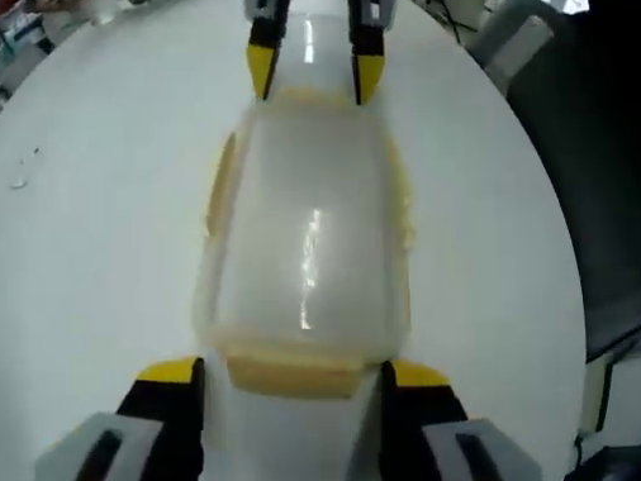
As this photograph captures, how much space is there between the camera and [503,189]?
17.6 centimetres

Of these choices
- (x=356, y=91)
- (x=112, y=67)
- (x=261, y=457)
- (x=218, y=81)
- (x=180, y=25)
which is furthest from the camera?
(x=180, y=25)

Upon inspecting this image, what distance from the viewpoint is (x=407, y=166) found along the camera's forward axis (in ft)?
0.574

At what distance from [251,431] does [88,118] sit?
0.342m

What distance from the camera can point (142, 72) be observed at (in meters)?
0.225

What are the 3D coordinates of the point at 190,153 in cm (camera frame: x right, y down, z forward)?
(-9.3, -6.3, 17.1)

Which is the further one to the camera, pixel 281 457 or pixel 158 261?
pixel 158 261

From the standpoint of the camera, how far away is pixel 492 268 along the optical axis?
0.489ft

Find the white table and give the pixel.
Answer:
(58, 241)

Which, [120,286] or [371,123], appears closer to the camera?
[120,286]

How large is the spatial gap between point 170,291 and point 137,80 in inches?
10.55

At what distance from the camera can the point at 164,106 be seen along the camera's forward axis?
0.194 m

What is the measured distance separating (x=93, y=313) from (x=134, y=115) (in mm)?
185

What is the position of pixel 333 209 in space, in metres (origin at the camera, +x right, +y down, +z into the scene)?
(0.008, -0.018, 0.157)

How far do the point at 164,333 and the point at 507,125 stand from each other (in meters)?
0.345

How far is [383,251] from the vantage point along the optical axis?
0.148 metres

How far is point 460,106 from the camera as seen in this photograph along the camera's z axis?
213 millimetres

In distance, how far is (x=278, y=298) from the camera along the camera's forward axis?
13.5 cm
